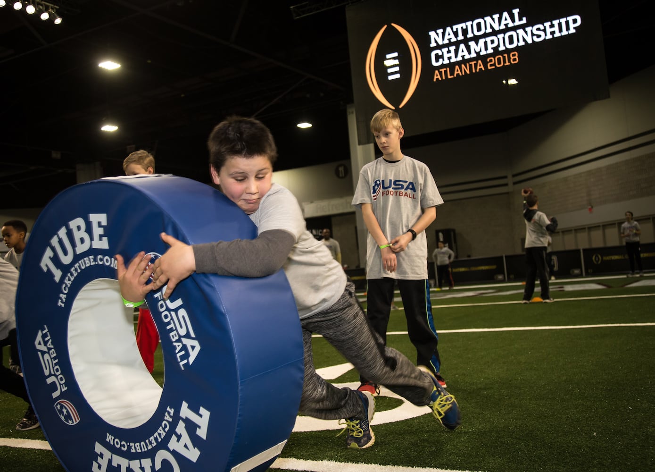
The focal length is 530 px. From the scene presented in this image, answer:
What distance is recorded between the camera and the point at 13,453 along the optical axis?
2525 millimetres

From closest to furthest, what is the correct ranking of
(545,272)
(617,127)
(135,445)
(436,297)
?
(135,445)
(545,272)
(436,297)
(617,127)

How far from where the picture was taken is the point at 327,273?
195 centimetres

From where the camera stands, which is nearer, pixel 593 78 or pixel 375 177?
pixel 375 177

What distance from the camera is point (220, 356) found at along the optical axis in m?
1.46

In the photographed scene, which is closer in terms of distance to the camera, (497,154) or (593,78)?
(593,78)

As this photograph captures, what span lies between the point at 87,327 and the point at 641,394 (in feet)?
8.39

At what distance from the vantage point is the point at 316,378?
2.06 metres

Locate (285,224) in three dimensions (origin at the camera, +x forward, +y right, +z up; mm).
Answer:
(1664, -131, 36)

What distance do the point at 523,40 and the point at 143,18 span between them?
7.44 m

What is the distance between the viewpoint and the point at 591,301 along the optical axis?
22.4 feet

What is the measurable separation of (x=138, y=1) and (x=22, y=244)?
17.8ft

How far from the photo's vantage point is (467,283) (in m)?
15.0

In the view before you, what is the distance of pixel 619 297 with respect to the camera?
6.91 m

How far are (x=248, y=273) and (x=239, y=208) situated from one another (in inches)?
12.7

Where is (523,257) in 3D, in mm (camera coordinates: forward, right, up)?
(14359, 5279, -566)

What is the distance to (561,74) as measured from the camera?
595 cm

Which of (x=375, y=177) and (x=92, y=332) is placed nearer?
(x=92, y=332)

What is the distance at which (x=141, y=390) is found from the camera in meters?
2.12

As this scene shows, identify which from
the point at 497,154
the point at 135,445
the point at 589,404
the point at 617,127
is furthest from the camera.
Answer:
the point at 497,154

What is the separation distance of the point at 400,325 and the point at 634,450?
14.8 feet

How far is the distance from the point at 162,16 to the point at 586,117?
1306cm

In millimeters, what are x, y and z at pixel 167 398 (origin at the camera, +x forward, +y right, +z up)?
(1580, -474, -481)
